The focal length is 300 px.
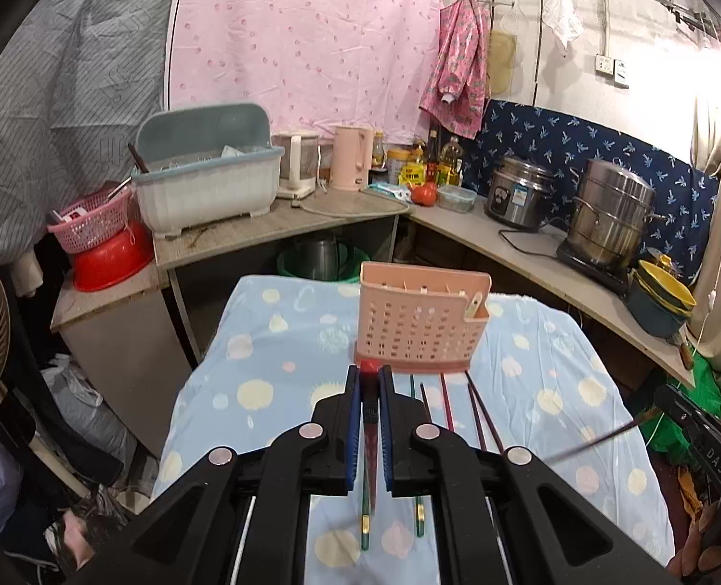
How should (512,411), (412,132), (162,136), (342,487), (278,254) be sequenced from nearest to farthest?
(342,487), (512,411), (162,136), (278,254), (412,132)

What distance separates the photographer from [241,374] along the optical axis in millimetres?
402

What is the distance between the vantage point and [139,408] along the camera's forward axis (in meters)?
0.679

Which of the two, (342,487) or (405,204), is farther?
(405,204)

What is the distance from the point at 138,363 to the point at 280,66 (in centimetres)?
101.4

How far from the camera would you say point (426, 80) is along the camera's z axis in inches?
44.59

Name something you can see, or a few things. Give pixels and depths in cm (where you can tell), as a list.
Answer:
- pink kettle (352, 158): 99.8 cm
- red chopstick (368, 369)
- blue dotted tablecloth (273, 369): 41.8 cm
- steel steamer pot (610, 210): 61.9 cm
- dish rack (205, 177): 59.9 cm
- rice cooker (518, 196): 94.3 cm

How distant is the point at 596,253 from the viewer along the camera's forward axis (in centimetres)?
70.7

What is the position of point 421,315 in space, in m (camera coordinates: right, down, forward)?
(0.079, 0.030, 0.381)

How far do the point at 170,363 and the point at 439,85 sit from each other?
148.3 centimetres

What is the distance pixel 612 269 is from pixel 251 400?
3.402 feet

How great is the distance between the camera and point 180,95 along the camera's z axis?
62.3cm

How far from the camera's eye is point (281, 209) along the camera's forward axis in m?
0.830

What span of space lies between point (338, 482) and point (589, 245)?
39.28 inches

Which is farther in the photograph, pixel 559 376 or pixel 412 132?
pixel 412 132

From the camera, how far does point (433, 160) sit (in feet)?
4.108

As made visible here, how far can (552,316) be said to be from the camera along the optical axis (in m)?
0.552

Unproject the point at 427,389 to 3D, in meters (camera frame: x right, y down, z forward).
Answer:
(0.098, 0.142, 0.411)
